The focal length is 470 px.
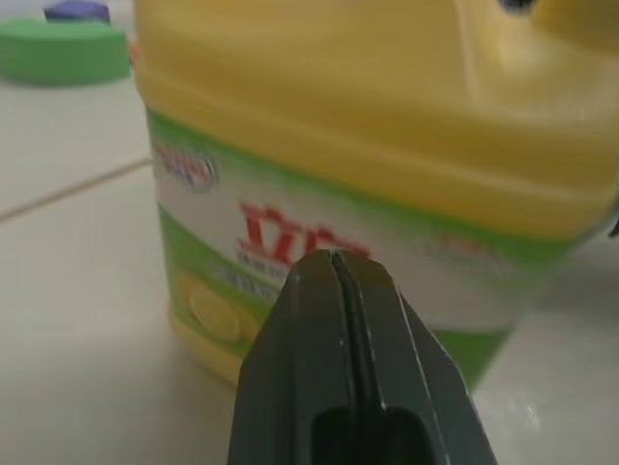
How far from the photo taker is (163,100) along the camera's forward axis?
0.337 feet

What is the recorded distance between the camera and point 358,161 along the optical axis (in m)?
0.09

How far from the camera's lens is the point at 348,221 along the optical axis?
0.10m

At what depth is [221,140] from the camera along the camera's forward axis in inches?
3.92

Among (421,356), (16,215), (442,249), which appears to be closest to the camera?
(421,356)

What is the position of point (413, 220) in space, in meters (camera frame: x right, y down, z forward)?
(0.020, -0.002, 0.089)

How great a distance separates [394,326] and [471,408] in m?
0.01

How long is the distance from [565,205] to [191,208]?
0.08 meters

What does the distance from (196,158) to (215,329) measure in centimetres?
5.9

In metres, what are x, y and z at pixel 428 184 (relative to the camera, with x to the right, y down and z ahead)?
(0.021, -0.008, 0.082)

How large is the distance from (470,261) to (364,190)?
0.083 ft

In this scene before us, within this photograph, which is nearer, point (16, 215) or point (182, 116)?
point (182, 116)

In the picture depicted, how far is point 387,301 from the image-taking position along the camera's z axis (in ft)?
0.23

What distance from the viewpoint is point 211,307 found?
137 mm

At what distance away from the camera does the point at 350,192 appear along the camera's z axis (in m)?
0.09

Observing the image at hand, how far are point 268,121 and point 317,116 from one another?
0.01 metres

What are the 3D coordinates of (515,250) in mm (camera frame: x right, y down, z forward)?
(38, 3, 88)

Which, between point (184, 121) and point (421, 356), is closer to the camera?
point (421, 356)

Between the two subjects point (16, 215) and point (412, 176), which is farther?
point (16, 215)

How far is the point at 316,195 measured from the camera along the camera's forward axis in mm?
97

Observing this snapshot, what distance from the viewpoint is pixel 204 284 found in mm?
132

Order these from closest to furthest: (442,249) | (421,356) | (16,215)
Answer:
1. (421,356)
2. (442,249)
3. (16,215)

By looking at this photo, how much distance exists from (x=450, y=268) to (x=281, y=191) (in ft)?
0.13
